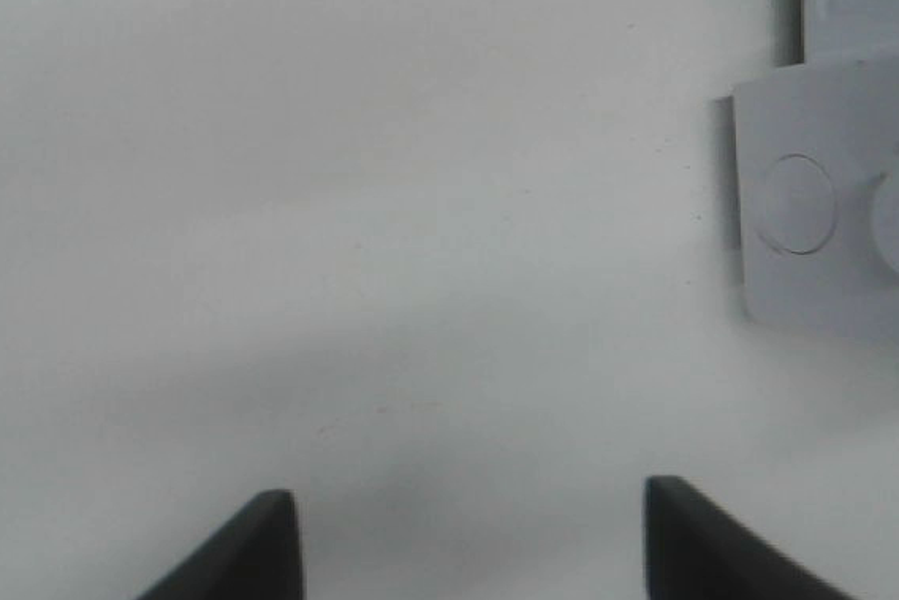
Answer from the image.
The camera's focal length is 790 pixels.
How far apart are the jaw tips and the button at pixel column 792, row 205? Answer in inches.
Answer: 8.1
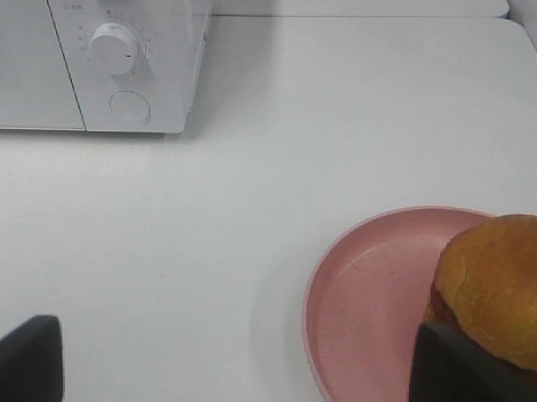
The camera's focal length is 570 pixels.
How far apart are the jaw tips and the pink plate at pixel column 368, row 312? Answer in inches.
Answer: 11.4
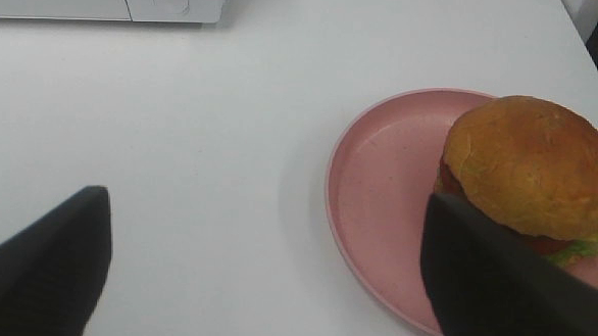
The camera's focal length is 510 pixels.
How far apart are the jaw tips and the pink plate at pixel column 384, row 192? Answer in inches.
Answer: 11.2
